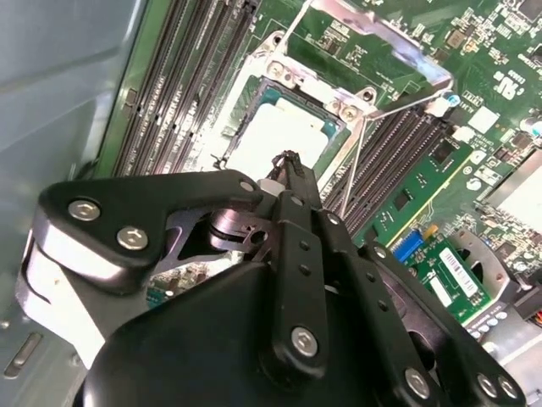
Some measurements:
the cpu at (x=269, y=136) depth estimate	7.3 inches
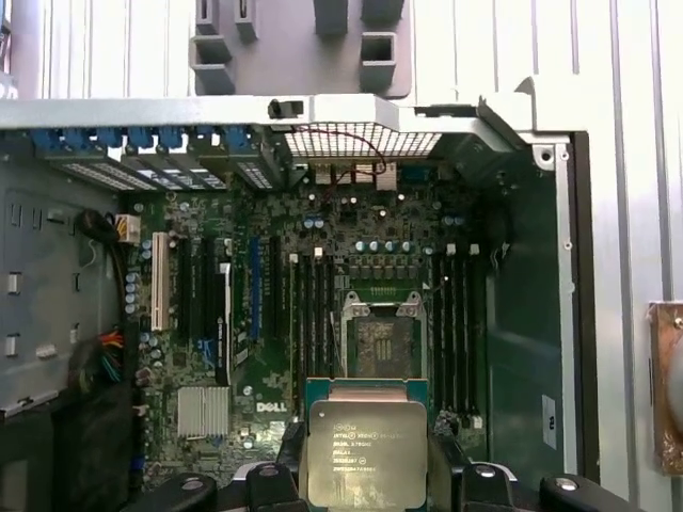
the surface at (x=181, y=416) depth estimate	14.3 inches
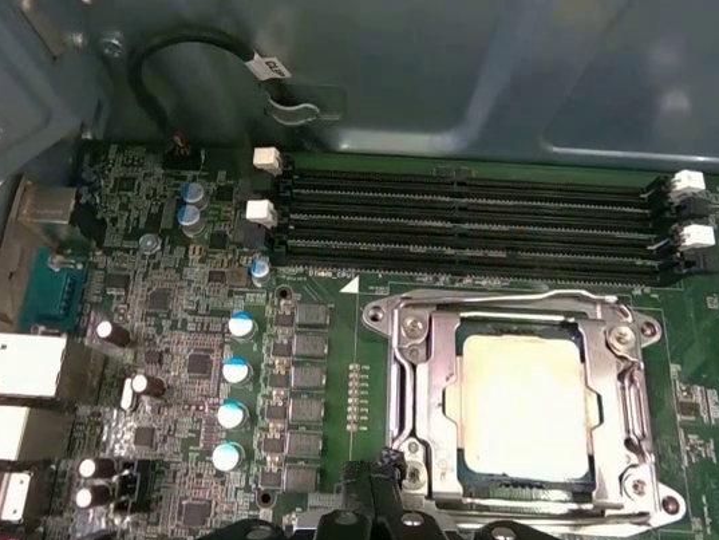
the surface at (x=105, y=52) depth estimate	6.0 inches
